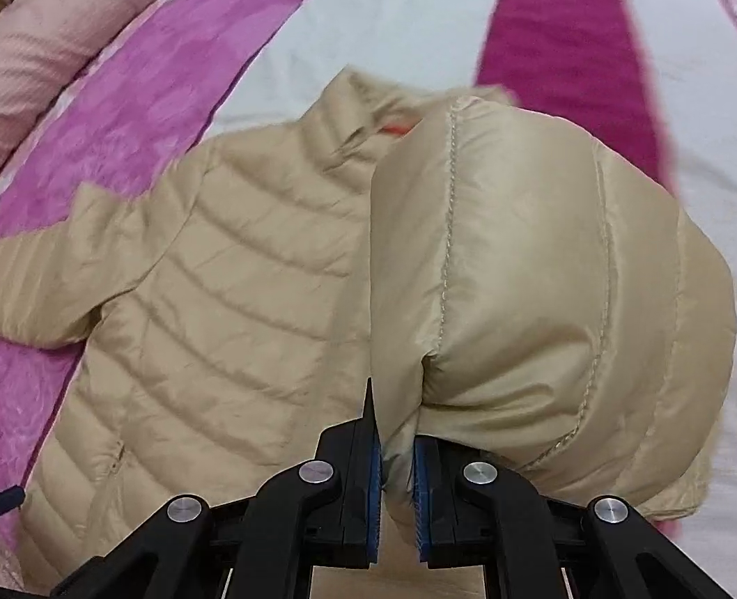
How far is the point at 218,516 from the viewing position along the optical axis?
6.9cm

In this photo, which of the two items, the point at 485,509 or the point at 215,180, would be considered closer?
the point at 485,509

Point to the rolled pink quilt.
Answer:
(53, 38)

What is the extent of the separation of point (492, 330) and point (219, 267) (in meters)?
0.264

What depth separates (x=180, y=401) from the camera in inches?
10.22

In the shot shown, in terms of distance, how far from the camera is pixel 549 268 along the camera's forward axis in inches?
3.53

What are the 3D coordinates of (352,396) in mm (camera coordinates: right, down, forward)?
(-10, 56, 242)

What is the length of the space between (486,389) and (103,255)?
1.146 feet

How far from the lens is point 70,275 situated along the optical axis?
30.1 centimetres

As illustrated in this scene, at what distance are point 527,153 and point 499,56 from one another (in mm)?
354

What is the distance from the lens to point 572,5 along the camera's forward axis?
1.305 feet

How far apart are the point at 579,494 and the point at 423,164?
0.106m

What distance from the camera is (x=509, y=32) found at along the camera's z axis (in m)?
0.384

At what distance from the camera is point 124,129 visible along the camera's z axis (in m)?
0.455

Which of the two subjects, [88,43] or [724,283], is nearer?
[724,283]

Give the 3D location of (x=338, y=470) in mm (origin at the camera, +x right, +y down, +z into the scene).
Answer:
(-6, 33, 77)

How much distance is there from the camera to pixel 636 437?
103 millimetres

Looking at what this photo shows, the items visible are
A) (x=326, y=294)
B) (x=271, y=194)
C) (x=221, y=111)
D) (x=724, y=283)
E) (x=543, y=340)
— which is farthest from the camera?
(x=221, y=111)
